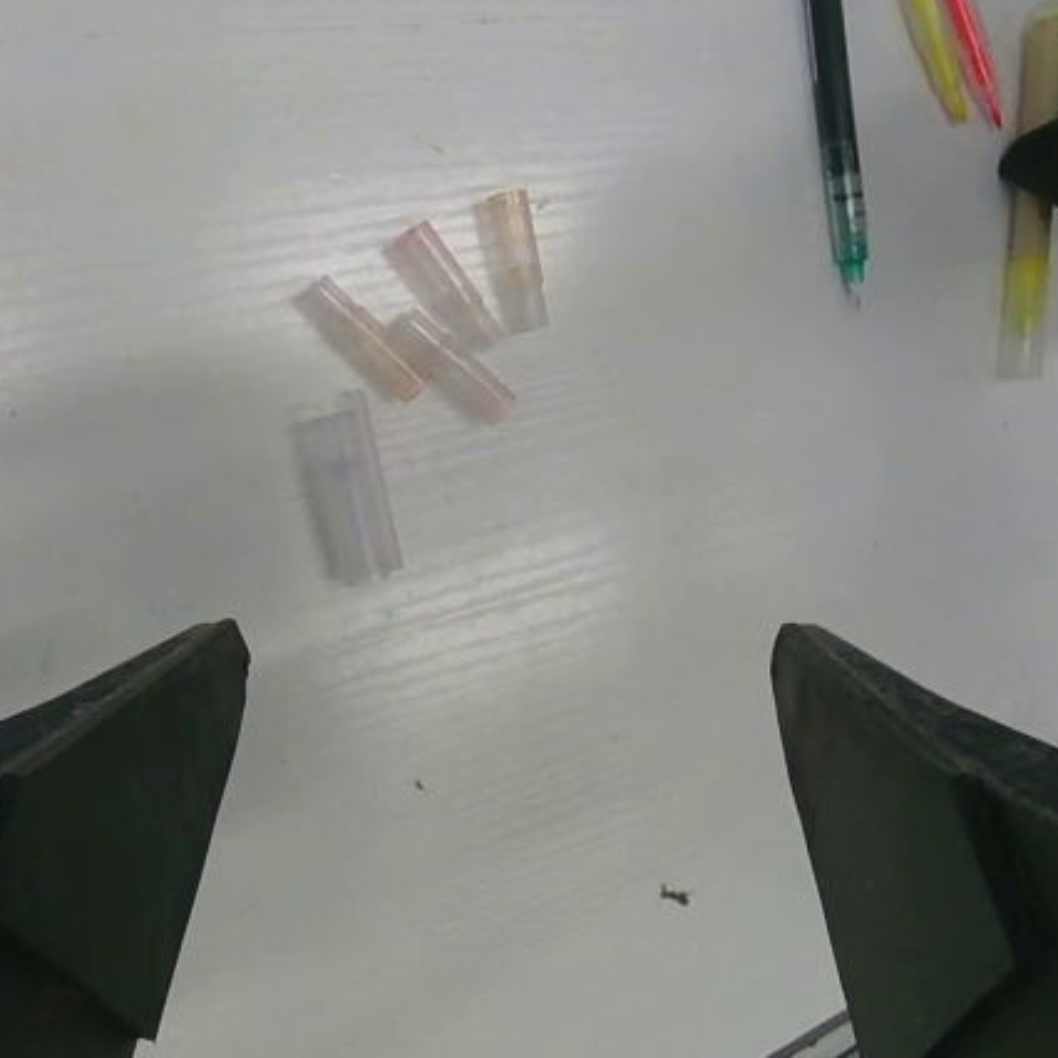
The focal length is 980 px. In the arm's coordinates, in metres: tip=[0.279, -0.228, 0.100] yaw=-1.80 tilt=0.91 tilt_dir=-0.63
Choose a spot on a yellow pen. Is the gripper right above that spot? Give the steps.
Yellow pen: at (944, 88)
Where the gripper would land: (351, 578)
Offset right in the picture ~ 0.182 m
Offset up in the picture ~ 0.139 m
Picture right, in the arm's axes = (cos(yaw), sin(yaw)) = (cos(-1.80), sin(-1.80)) = (-0.227, -0.974)
Picture up, in the arm's axes = (-sin(yaw), cos(yaw)) = (0.974, -0.227)
Move = offset right * picture right + offset up * picture up = 0.182 * (-0.227, -0.974) + 0.139 * (0.974, -0.227) = (0.094, -0.209) m
Goal = tip + move = (0.279, -0.228) + (0.094, -0.209) = (0.373, -0.437) m
Length of the move = sqrt(0.094**2 + (-0.209)**2) = 0.229 m
Lined up (within 0.02 m)? 0.229 >= 0.02, so no
